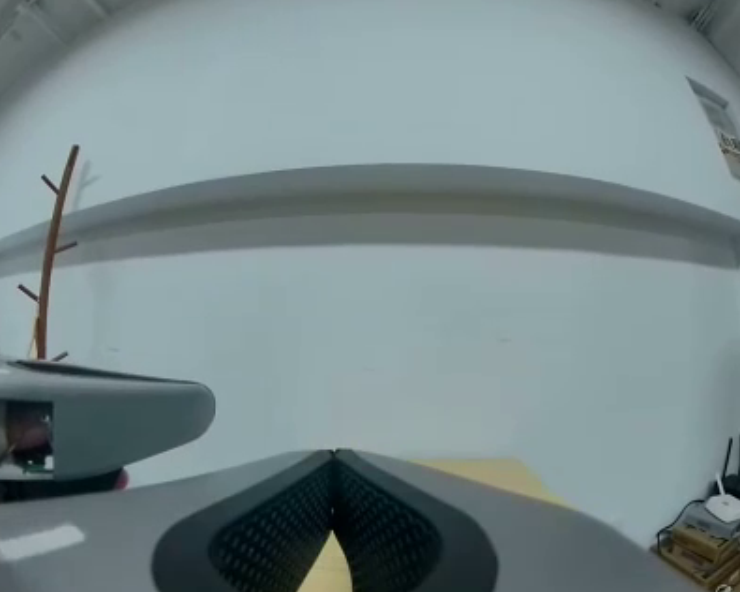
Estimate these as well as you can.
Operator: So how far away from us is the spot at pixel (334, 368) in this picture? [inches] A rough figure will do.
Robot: 29 in
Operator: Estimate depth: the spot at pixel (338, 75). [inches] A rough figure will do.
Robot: 28 in
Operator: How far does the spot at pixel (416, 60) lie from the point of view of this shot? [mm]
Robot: 713 mm
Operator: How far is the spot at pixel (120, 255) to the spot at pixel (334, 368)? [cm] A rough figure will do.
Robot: 91 cm
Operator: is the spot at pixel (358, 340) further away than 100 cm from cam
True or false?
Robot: false
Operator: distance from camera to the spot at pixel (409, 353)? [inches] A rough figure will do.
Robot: 29 in
